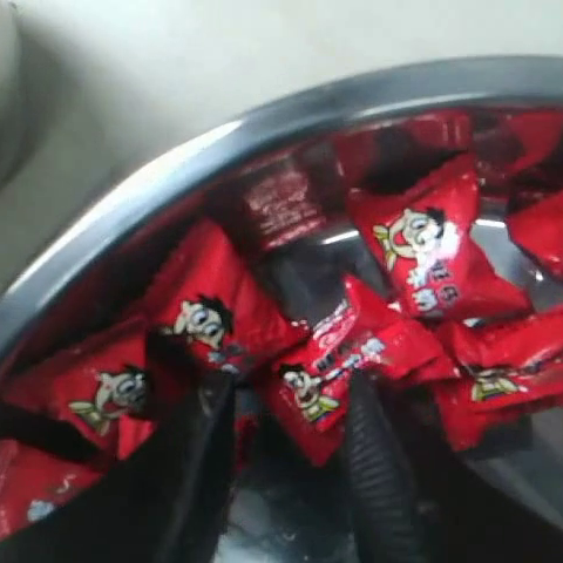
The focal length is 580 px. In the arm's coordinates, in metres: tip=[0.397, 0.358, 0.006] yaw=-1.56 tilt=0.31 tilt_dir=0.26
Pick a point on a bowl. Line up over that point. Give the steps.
Bowl: pixel (87, 251)
Spot straight below the gripper: (296, 400)
Error right in the picture ~ -0.038 m
Error up in the picture ~ 0.033 m
Picture right, in the arm's axes = (cos(yaw), sin(yaw)) = (cos(-1.56), sin(-1.56)) = (0.011, -1.000)
Picture up, in the arm's axes = (-sin(yaw), cos(yaw)) = (1.000, 0.011)
Move = error right * picture right + error up * picture up = -0.038 * (0.011, -1.000) + 0.033 * (1.000, 0.011) = (0.033, 0.038) m
New position = tip + move = (0.397, 0.358) + (0.033, 0.038) = (0.430, 0.396) m
Length of the move = sqrt(0.033**2 + 0.038**2) = 0.050 m
Lined up already (within 0.02 m)? 0.050 >= 0.02, so no
